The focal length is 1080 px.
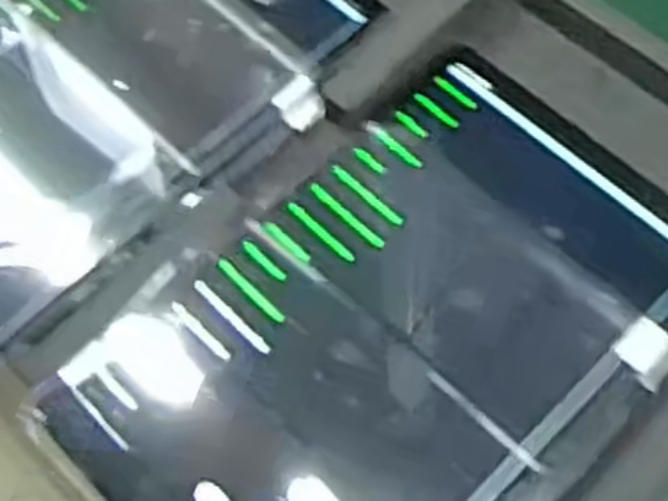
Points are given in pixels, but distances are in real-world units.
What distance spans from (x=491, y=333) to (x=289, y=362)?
0.083 m

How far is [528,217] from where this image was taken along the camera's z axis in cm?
46.2

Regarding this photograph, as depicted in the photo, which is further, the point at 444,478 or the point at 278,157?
the point at 278,157

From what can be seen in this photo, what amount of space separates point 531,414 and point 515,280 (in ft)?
0.192

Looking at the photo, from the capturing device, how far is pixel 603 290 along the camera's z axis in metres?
0.443

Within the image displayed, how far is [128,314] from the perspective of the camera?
46.4 cm

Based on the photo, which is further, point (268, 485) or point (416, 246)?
point (416, 246)

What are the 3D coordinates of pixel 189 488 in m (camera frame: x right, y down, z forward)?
(-0.054, 0.091, 0.423)

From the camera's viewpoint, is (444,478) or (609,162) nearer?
(444,478)

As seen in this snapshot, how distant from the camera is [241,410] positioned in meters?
0.435

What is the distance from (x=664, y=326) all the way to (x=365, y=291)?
123 mm

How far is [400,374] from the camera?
0.436 metres

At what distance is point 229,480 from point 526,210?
6.57 inches

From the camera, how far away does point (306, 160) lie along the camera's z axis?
1.603ft

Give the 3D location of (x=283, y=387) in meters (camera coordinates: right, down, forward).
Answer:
(-0.019, 0.054, 0.438)

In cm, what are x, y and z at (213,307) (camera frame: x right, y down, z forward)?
(-4.9, 2.4, 45.8)

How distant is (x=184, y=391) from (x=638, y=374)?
182 mm

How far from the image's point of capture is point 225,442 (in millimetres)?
429

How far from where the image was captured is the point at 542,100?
1.602 ft

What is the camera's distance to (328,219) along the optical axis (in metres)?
0.474

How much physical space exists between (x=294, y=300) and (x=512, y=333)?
0.091 m
